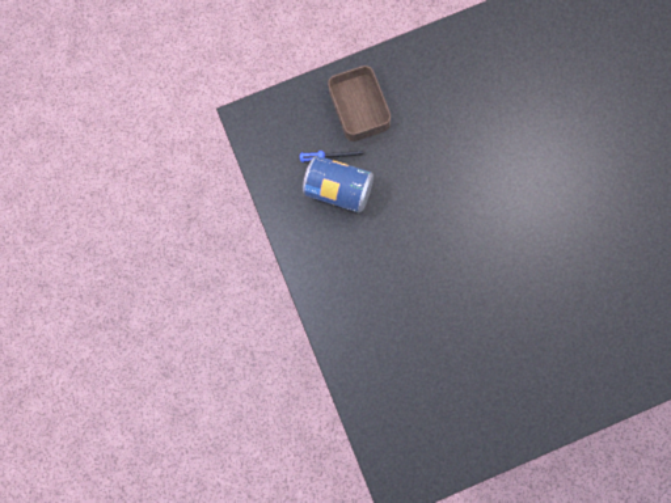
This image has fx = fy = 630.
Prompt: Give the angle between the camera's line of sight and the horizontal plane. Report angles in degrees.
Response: 75 degrees

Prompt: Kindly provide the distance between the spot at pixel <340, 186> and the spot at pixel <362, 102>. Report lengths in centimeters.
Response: 20.9 centimeters

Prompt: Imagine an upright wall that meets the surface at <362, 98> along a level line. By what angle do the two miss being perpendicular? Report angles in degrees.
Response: 0 degrees

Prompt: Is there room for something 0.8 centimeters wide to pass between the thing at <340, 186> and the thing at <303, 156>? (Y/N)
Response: Y

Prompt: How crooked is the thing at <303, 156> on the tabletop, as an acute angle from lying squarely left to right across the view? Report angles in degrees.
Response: 3 degrees

